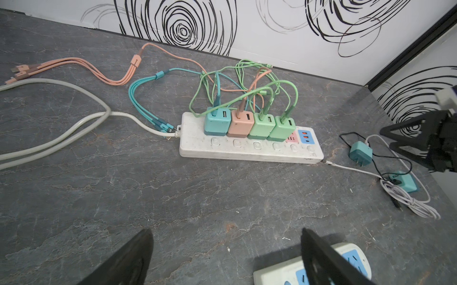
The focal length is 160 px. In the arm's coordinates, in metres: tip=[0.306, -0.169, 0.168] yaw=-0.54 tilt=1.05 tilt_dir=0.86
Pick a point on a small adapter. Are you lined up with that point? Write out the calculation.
Small adapter: pixel (284, 128)
Spot straight below the gripper: (193, 246)
Error right in the image ≈ 0.139 m
Error up in the image ≈ 0.170 m
Image right, in the arm's axes = (cos(yaw), sin(yaw)) = (cos(-0.54), sin(-0.54)) = (0.858, -0.514)
Image up, in the arm's axes = (-sin(yaw), cos(yaw)) = (0.514, 0.858)
Move = error right * image right + error up * image up = 0.139 * (0.858, -0.514) + 0.170 * (0.514, 0.858) = (0.207, 0.074) m
Target = tip + move = (0.306, -0.169) + (0.207, 0.074) = (0.513, -0.095) m
Distance to move = sqrt(0.207^2 + 0.074^2) = 0.220 m
Lined up (within 0.02 m)? 0.220 >= 0.02, so no
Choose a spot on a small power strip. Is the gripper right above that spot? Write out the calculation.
Small power strip: pixel (299, 149)
Spot straight below the gripper: (193, 246)
Error right in the image ≈ 0.199 m
Error up in the image ≈ 0.160 m
Image right, in the arm's axes = (cos(yaw), sin(yaw)) = (cos(-0.54), sin(-0.54)) = (0.858, -0.514)
Image up, in the arm's axes = (-sin(yaw), cos(yaw)) = (0.514, 0.858)
Move = error right * image right + error up * image up = 0.199 * (0.858, -0.514) + 0.160 * (0.514, 0.858) = (0.253, 0.035) m
Target = tip + move = (0.306, -0.169) + (0.253, 0.035) = (0.559, -0.134) m
Distance to move = sqrt(0.253^2 + 0.035^2) = 0.255 m
Lined up (within 0.02 m)? 0.255 >= 0.02, so no
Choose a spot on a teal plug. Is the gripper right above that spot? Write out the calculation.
Teal plug: pixel (360, 153)
Spot straight below the gripper: (193, 246)
Error right in the image ≈ 0.388 m
Error up in the image ≈ 0.180 m
Image right, in the arm's axes = (cos(yaw), sin(yaw)) = (cos(-0.54), sin(-0.54)) = (0.858, -0.514)
Image up, in the arm's axes = (-sin(yaw), cos(yaw)) = (0.514, 0.858)
Move = error right * image right + error up * image up = 0.388 * (0.858, -0.514) + 0.180 * (0.514, 0.858) = (0.425, -0.045) m
Target = tip + move = (0.306, -0.169) + (0.425, -0.045) = (0.731, -0.214) m
Distance to move = sqrt(0.425^2 + (-0.045)^2) = 0.427 m
Lined up (within 0.02 m)? 0.427 >= 0.02, so no
